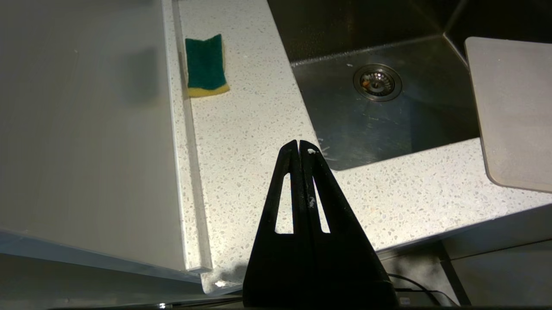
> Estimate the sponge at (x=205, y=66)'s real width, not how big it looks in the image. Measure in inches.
2.0in
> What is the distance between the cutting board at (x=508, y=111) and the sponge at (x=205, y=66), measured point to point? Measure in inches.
17.3in
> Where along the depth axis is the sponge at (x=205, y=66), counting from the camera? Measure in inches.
15.7in
